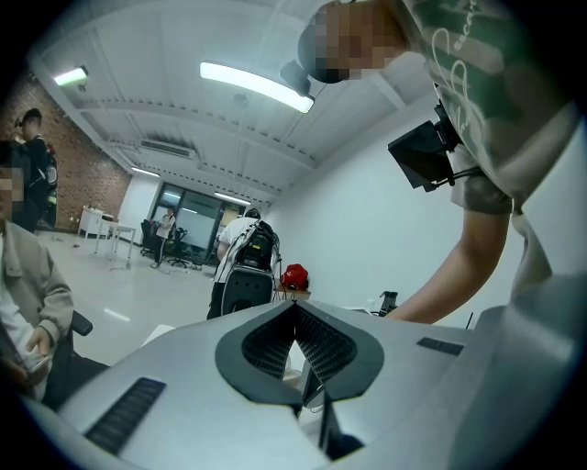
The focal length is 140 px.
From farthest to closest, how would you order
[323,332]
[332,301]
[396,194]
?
[332,301] → [396,194] → [323,332]

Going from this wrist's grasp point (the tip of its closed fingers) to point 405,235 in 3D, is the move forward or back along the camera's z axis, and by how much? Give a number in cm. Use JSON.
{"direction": "forward", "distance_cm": 72.8}

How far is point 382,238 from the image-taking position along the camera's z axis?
98.6cm

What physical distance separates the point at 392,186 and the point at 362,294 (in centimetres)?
92.0

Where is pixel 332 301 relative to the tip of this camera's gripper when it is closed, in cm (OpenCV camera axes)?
(37.2, 61.1, 115.1)

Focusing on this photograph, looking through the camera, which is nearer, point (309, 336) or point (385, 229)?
point (309, 336)

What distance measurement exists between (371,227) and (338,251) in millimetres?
402

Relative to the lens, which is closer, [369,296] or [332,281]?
[369,296]

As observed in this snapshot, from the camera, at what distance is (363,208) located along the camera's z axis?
117.9 centimetres

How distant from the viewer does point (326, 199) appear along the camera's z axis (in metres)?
1.642

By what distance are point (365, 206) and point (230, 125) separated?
2.154m

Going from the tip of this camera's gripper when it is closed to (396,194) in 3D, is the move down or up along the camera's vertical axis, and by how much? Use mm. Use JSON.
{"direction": "up", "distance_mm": 372}

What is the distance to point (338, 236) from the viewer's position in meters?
1.372

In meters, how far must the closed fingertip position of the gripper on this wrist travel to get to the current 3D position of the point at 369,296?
1.139

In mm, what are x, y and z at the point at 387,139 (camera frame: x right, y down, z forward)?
(887, -893, 1016)

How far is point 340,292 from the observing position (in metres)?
1.207

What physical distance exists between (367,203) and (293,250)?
119.1 centimetres

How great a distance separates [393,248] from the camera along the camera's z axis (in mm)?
898

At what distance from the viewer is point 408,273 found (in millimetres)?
774

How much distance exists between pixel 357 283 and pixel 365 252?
0.270 m

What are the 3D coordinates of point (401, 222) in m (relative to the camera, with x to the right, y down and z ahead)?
(0.797, -0.086, 0.879)

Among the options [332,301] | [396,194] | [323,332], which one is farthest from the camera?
[332,301]

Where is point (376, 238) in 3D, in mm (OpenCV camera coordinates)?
(672, 33, 1031)

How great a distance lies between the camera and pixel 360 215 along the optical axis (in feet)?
3.915

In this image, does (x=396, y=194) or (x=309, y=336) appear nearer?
(x=309, y=336)

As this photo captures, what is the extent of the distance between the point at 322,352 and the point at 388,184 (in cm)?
130.8

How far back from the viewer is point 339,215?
4.637 feet
